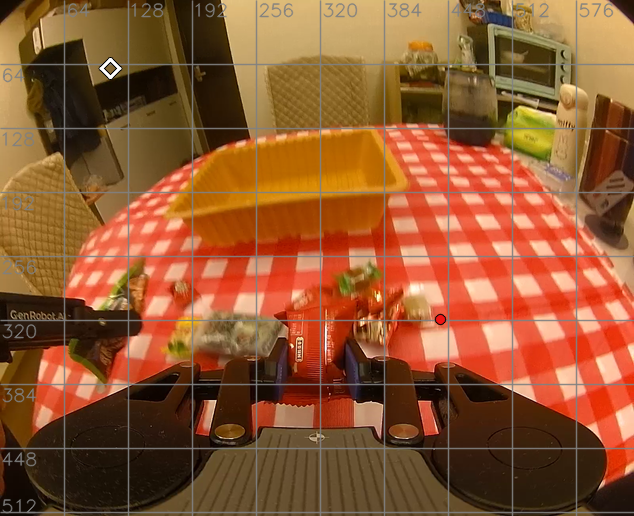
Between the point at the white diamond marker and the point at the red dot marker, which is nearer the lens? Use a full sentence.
Between the point at the red dot marker and the point at the white diamond marker, the one that comes first in depth is the point at the red dot marker.
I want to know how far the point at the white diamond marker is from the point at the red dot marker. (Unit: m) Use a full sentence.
The distance separating the point at the white diamond marker and the point at the red dot marker is roughly 2.79 m.
